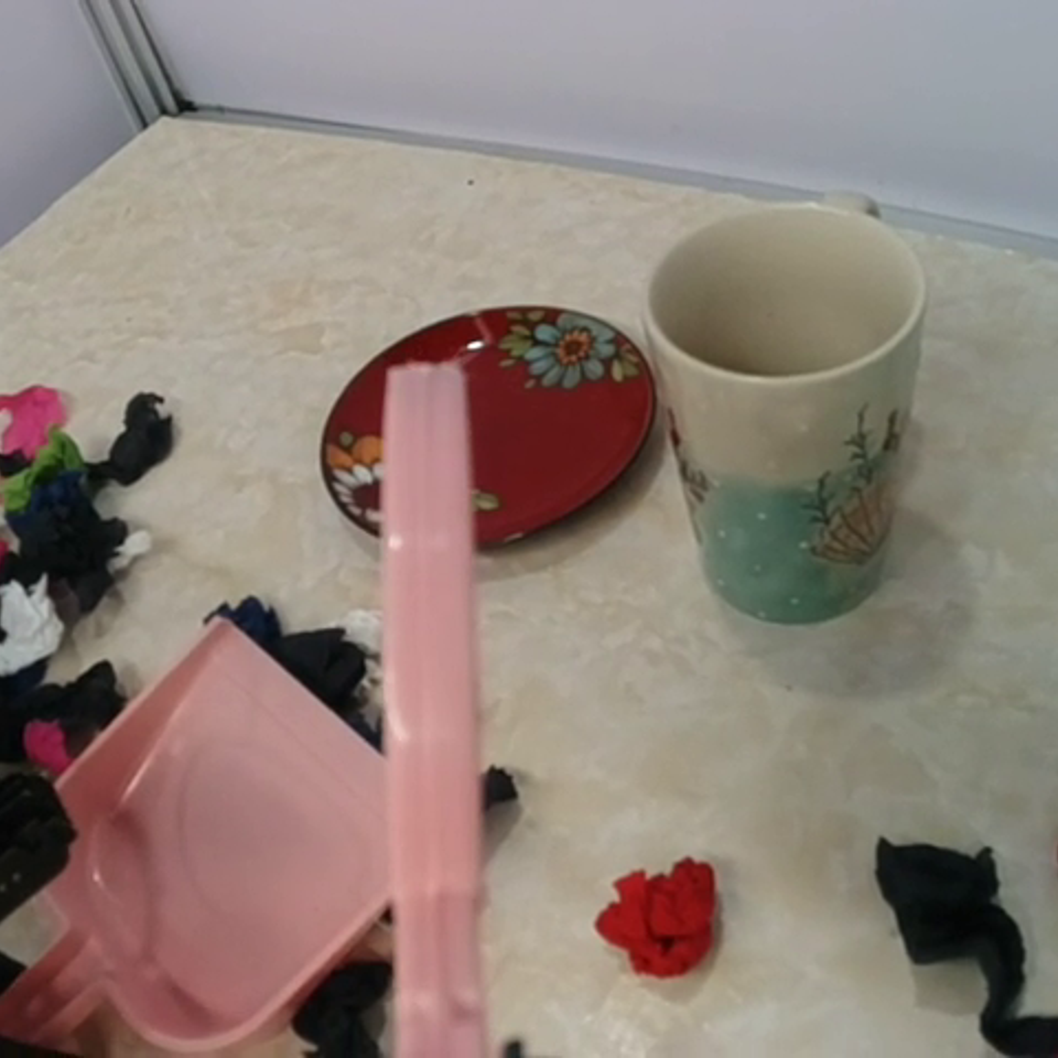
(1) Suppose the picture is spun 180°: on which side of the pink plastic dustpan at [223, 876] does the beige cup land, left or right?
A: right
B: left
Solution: B
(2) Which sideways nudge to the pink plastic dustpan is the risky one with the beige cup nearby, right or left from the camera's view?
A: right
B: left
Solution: A
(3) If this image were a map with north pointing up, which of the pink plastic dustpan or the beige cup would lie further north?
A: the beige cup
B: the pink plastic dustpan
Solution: A
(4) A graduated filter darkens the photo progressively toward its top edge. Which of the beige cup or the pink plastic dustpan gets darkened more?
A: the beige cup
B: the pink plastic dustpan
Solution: A
